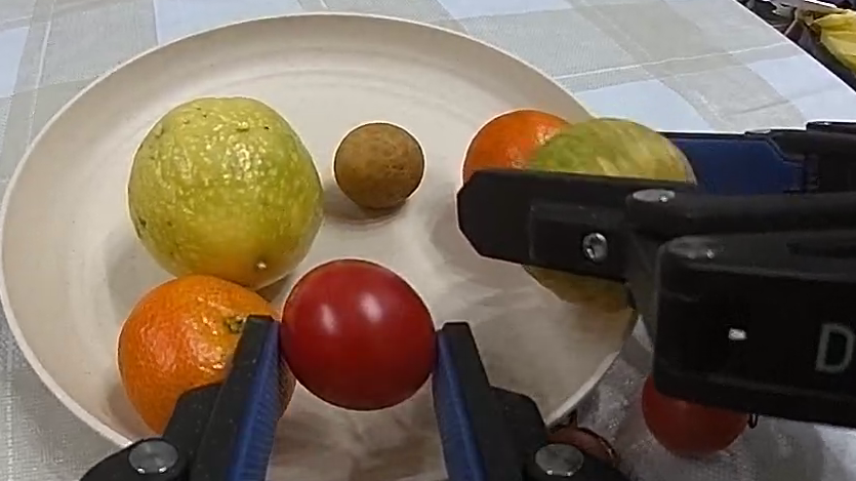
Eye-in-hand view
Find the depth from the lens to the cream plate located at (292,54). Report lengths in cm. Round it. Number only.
30
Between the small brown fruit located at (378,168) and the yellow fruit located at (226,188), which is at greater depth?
small brown fruit
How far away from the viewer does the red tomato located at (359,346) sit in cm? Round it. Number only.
11
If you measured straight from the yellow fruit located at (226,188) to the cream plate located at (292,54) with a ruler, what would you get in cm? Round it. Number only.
14
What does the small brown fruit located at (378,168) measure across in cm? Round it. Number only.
3
